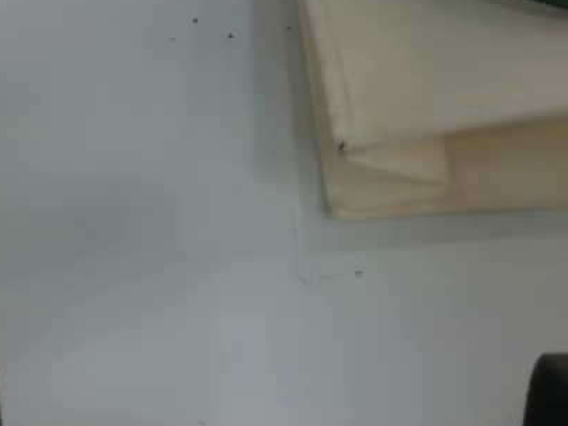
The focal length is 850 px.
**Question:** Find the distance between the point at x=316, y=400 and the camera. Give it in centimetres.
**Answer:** Maybe 36.4 centimeters.

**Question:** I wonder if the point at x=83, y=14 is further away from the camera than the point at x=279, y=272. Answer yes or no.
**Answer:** yes

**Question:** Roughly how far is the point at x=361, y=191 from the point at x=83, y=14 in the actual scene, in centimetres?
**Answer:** ~19.2 centimeters

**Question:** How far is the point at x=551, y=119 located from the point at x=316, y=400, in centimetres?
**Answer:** Around 16.2 centimeters, point to point.

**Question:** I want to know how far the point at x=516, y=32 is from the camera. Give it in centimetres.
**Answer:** Its depth is about 43.7 centimeters.

